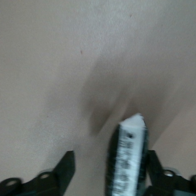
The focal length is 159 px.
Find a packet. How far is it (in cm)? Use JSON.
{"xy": [126, 163], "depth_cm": 13.2}
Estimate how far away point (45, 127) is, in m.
0.17
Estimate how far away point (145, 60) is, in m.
0.16
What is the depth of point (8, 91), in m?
0.16
